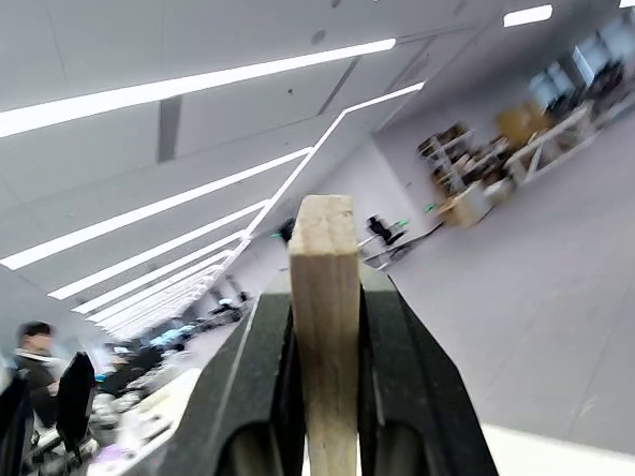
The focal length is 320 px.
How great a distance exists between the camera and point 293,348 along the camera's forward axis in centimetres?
6.8

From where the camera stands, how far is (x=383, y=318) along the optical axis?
0.069 metres

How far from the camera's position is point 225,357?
0.063 meters

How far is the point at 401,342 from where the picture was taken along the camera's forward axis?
6.3 centimetres

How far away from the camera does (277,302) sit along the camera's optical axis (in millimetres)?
76

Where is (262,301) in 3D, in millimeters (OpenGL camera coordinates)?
(-13, -15, -77)

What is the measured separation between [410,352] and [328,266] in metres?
0.023

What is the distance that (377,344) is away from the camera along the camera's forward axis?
0.207 feet

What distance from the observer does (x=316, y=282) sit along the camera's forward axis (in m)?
0.065

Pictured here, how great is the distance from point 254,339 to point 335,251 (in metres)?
0.025

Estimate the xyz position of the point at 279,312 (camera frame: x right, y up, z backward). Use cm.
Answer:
(-0.9, -1.7, -7.3)

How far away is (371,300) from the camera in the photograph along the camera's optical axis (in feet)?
0.246

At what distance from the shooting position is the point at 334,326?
0.221 ft

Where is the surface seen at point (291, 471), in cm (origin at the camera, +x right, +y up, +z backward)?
(-0.5, -4.5, -6.1)
